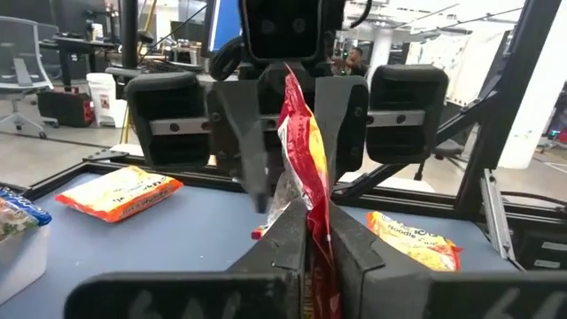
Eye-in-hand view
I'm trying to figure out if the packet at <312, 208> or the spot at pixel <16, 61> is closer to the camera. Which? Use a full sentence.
Of the packet at <312, 208> and the spot at pixel <16, 61>, the one in front from the camera's view is the packet at <312, 208>.
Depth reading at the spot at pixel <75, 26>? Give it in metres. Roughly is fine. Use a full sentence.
Looking through the camera, the spot at pixel <75, 26> is about 3.5 m away.
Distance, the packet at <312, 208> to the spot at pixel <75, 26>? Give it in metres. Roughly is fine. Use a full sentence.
The vector from the packet at <312, 208> to the spot at pixel <75, 26> has a length of 4.6 m.
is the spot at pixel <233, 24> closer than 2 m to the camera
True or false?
true
